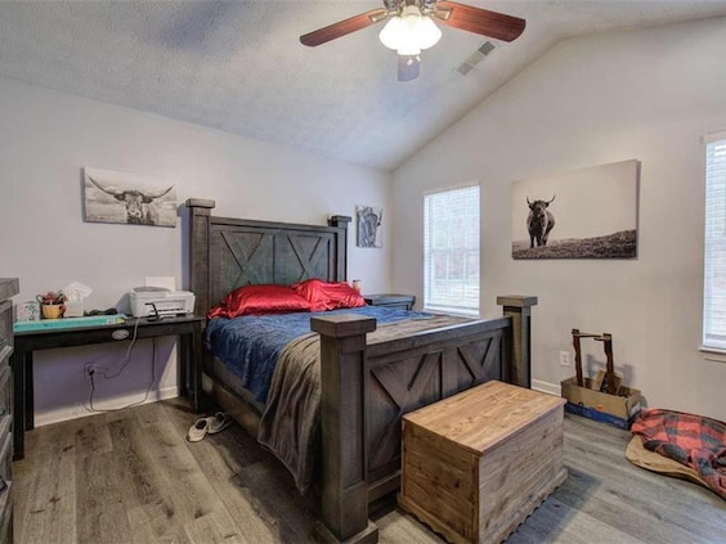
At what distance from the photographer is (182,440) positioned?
8.15 ft

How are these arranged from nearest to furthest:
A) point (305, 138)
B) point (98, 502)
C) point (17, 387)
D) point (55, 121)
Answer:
1. point (98, 502)
2. point (17, 387)
3. point (55, 121)
4. point (305, 138)

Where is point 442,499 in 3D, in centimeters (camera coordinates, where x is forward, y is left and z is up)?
(158, -35, -101)

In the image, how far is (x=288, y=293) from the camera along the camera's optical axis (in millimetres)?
3384

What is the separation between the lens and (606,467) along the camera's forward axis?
6.82ft

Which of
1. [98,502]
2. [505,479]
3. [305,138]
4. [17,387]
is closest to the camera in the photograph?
[505,479]

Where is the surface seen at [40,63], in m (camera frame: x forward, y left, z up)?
(2.52, 2.18, 1.41)

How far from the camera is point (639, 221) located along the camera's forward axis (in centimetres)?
269

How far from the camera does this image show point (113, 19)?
89.9 inches

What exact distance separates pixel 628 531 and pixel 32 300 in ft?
12.6

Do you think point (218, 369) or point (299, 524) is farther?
point (218, 369)

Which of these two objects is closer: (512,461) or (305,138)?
(512,461)

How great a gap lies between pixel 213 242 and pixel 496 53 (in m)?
3.03

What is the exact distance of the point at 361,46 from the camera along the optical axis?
282cm

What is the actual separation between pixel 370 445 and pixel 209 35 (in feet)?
9.09

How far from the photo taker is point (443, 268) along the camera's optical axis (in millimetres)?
4232

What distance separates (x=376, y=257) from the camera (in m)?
4.72

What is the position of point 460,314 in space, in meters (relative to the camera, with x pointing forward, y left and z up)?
(4.03, -1.10, -0.48)

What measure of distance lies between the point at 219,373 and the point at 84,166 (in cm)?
191

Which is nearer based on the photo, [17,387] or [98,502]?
[98,502]

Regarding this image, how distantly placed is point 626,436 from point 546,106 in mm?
2772

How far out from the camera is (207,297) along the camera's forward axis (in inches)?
131

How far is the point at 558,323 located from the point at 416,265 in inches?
71.2
